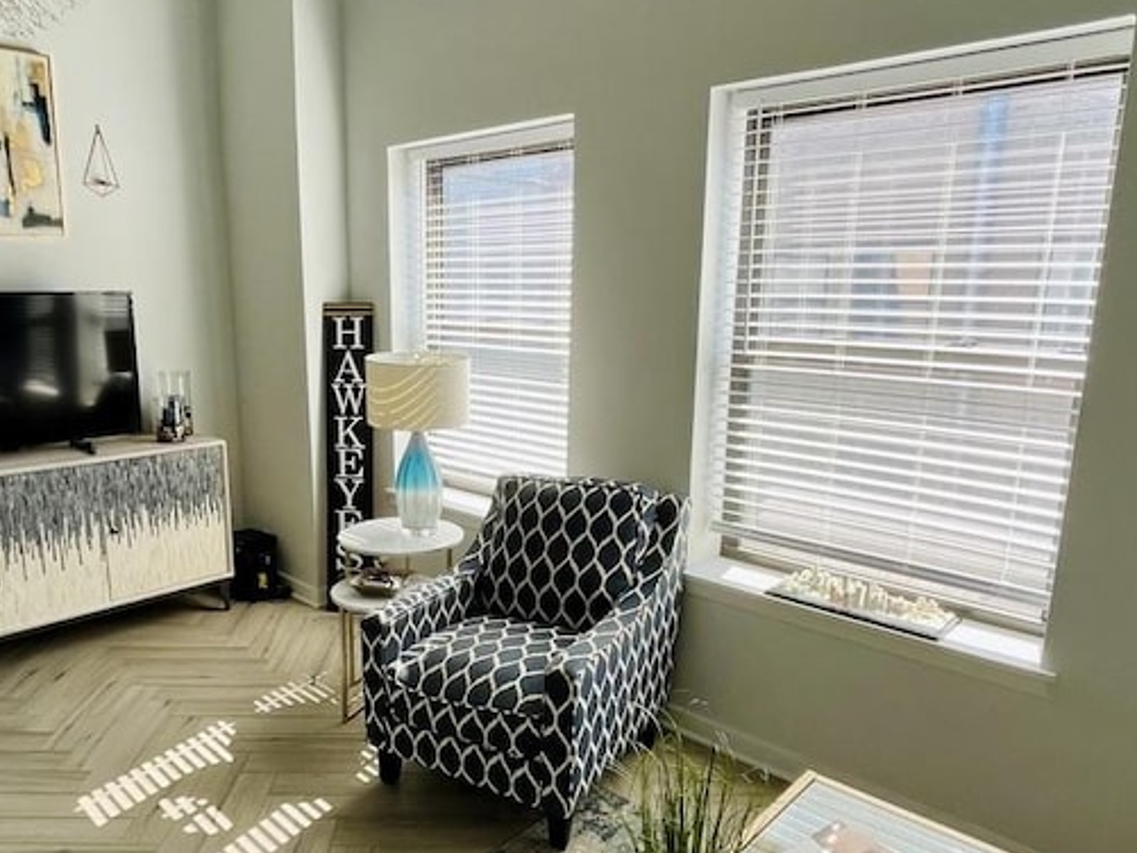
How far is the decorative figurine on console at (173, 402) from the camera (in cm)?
381.2
